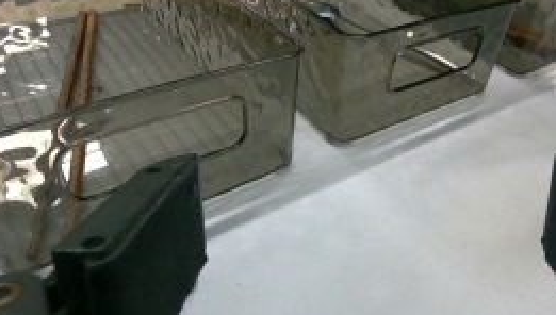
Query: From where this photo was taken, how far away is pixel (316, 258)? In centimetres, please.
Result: 23 centimetres
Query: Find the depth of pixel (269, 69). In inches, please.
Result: 9 inches
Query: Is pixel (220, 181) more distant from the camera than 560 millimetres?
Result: No
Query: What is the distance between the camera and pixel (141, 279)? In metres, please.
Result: 0.07 metres
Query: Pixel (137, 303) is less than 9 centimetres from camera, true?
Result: Yes
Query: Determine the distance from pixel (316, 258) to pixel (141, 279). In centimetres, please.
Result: 16 centimetres
